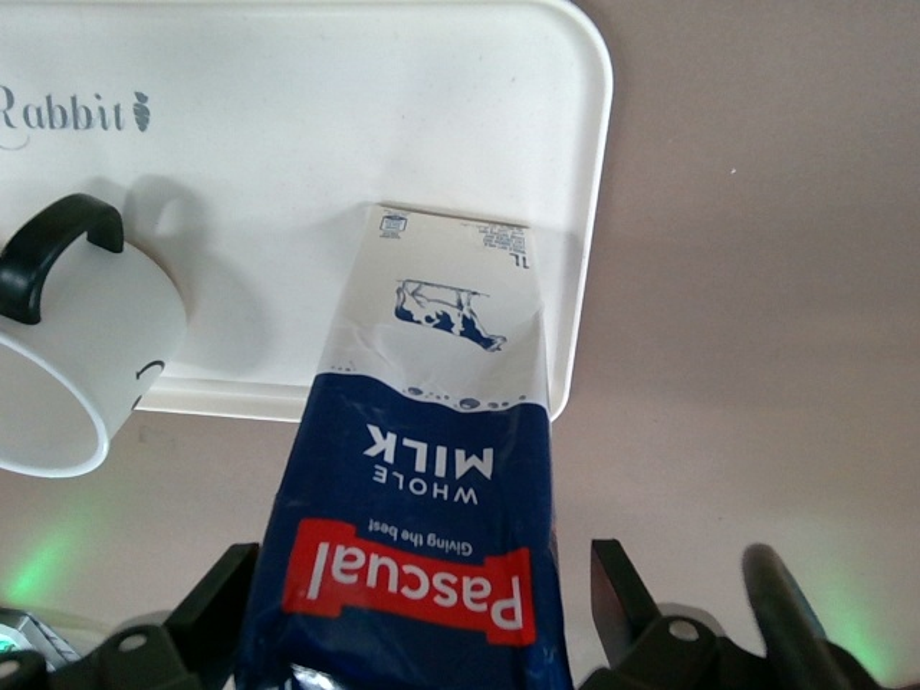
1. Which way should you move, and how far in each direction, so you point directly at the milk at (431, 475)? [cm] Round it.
You'd go 0 cm to the right and 3 cm up.
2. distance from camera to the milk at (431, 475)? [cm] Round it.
I'd say 15 cm.
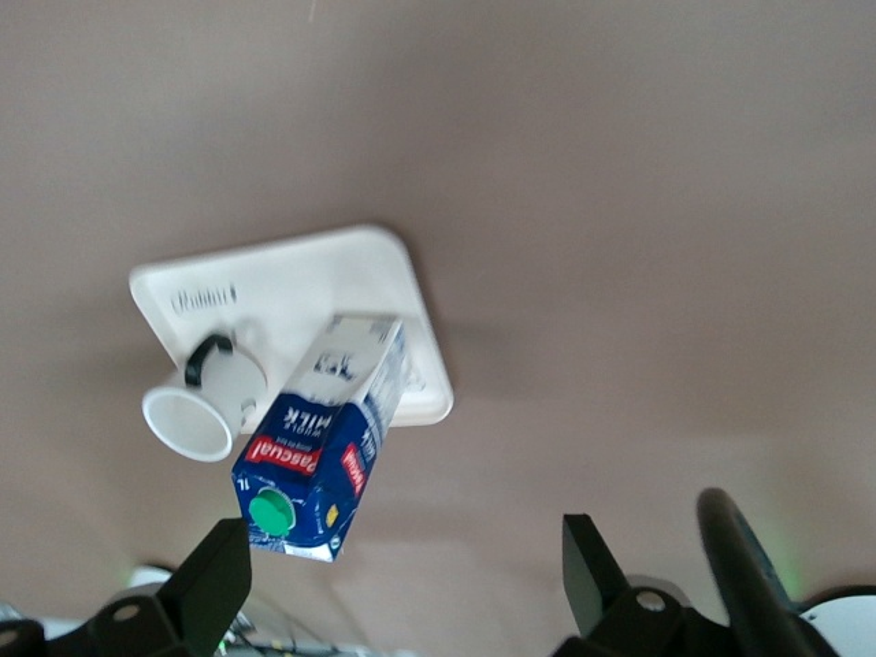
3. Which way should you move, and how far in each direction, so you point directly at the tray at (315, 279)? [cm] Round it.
You'd go 10 cm to the left and 7 cm up.
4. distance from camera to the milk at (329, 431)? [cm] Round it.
I'd say 39 cm.
